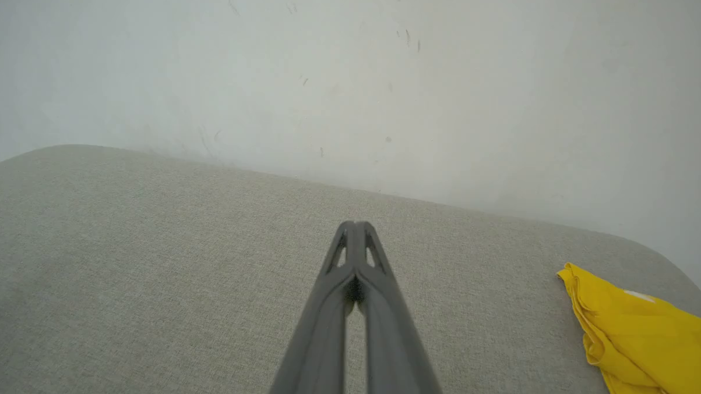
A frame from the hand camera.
Need to know if point column 593, row 326 is further from the camera than point column 186, row 96. Answer yes or no.
Answer:
No
Need to know if point column 422, row 38 is further from the camera than point column 185, row 311. Answer yes or no.
Answer:
Yes
Need to know if point column 245, row 312 is further from the camera than point column 654, row 126. Answer yes or no.
Answer:
No
Depth to point column 654, row 267, please. [centimetres] Tell me briefly.
Answer:
35.4 centimetres or so.
Give an estimate of the distance between point column 654, row 126 and point column 654, row 267. [centimetres] Tell me briefly.
Answer:
I'd say 20.6 centimetres.
If I drew a straight line from point column 185, row 311 to point column 422, row 38, how long would it be, in centimetres? Tell me briefly.
Answer:
Straight line: 43.7 centimetres.
